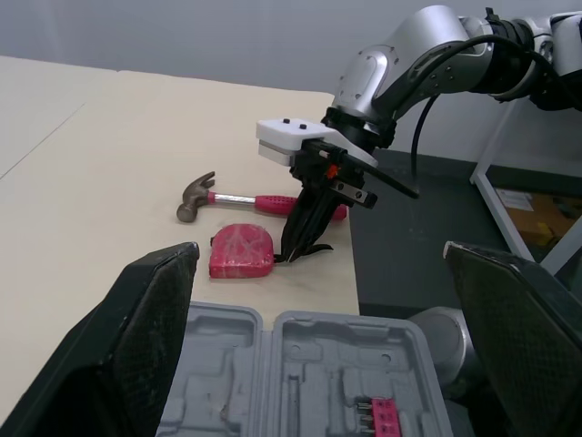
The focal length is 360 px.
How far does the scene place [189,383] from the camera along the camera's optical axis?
0.793ft

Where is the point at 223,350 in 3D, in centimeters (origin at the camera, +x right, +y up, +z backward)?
(-5.0, -9.5, -26.2)

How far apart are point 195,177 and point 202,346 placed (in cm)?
22.0

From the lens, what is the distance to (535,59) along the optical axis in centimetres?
28.7

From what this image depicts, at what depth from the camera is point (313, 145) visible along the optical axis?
260 millimetres

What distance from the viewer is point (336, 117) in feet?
1.015

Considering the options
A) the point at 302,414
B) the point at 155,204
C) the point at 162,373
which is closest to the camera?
the point at 162,373

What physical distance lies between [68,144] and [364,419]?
455 mm

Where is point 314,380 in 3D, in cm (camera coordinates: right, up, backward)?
(1.5, -11.1, -24.8)

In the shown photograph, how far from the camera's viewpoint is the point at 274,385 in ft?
0.789

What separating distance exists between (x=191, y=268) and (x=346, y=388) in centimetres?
19.3

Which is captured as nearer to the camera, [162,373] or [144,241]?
[162,373]

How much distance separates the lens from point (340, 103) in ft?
1.014

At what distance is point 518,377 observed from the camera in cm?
7.1

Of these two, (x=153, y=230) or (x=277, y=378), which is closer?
(x=277, y=378)

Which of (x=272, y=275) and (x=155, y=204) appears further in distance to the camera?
(x=155, y=204)

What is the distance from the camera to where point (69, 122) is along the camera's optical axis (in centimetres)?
48.9

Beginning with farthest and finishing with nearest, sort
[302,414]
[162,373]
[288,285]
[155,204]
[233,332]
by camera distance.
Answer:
[155,204] → [288,285] → [233,332] → [302,414] → [162,373]

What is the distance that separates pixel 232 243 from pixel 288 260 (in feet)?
0.181

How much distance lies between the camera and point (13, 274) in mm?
298

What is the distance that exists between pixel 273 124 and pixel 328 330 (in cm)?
16.6

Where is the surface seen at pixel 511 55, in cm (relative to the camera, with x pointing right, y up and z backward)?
(18.0, 13.5, -29.0)

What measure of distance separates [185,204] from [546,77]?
1.143 ft
